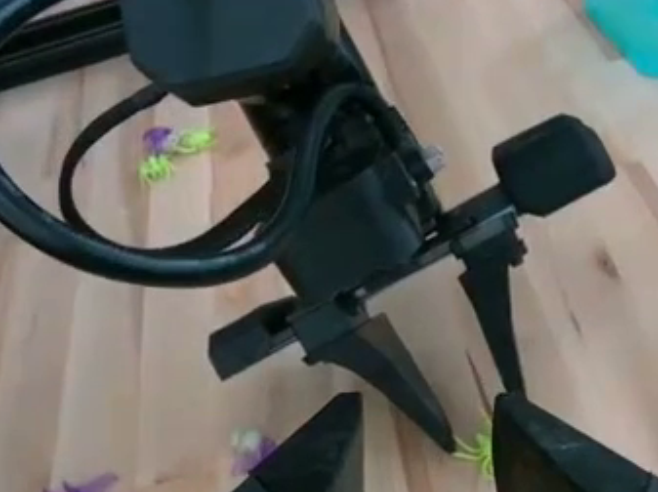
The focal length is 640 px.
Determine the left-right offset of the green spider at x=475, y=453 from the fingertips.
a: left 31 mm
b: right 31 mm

b

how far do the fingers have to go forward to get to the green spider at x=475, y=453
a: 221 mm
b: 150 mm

b

